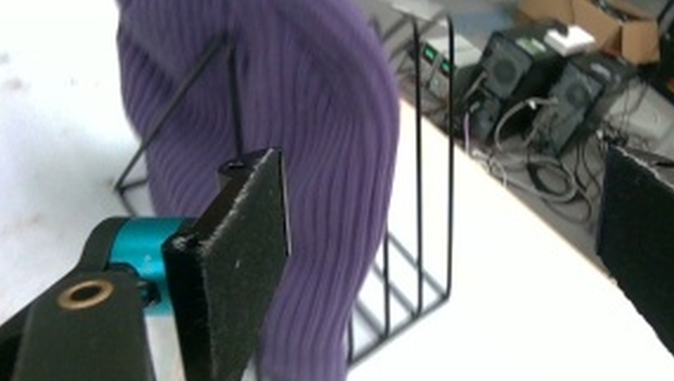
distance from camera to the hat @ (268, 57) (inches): 8.1
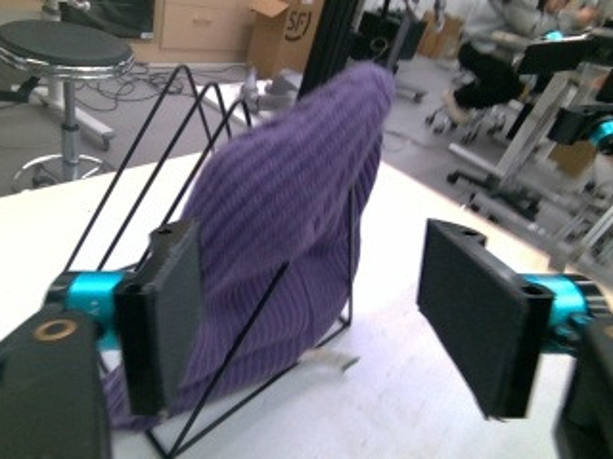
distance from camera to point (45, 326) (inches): 2.4
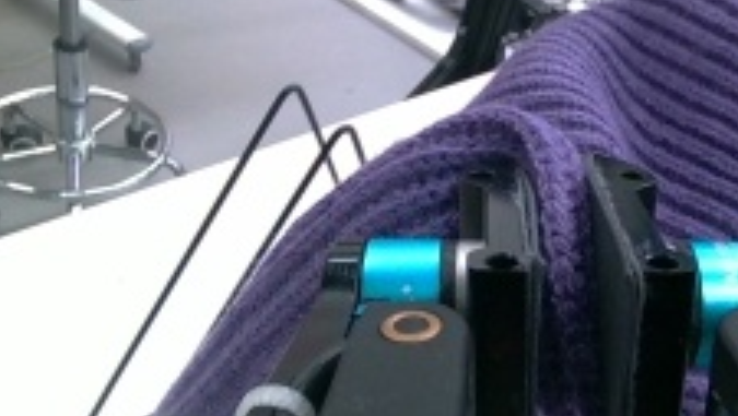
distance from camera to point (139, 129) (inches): 56.2
